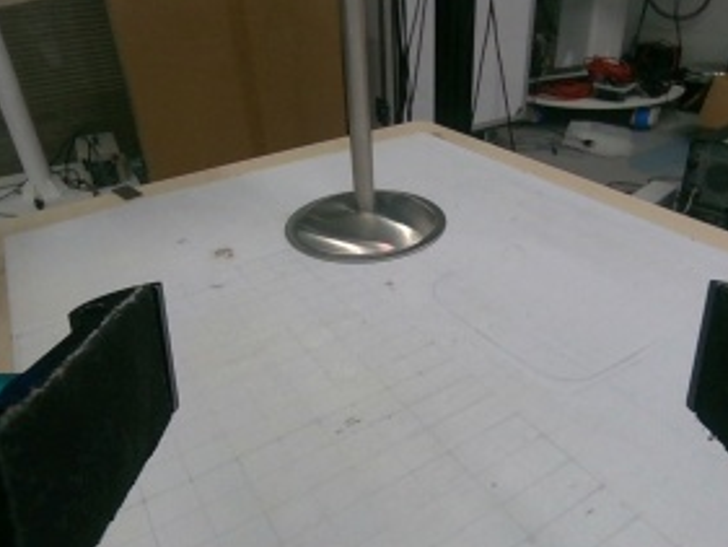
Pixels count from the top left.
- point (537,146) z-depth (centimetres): 290.4
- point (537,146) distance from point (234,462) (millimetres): 2885
